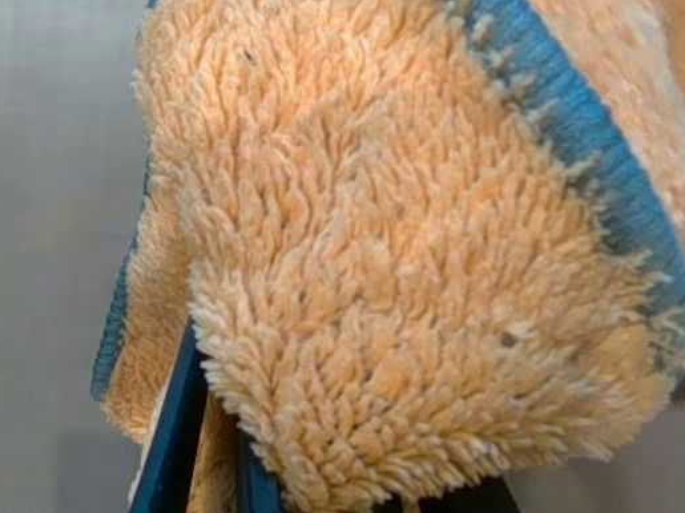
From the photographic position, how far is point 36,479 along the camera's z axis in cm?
19.2

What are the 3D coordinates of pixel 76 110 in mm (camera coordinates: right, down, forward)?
(-55, -30, 174)

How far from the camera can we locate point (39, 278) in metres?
0.182

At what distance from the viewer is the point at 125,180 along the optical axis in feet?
0.575

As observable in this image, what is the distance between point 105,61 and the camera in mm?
171

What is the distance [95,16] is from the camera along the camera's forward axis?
0.558 feet

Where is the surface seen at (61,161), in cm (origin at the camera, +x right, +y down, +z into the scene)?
(-5.9, -2.0, 17.7)

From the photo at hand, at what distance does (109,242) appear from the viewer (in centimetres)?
17.9

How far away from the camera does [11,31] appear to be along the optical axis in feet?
0.568

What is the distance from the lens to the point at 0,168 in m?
0.179

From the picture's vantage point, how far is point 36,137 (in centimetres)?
17.7

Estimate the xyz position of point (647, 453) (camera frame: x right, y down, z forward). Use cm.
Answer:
(5.7, 3.8, 16.9)
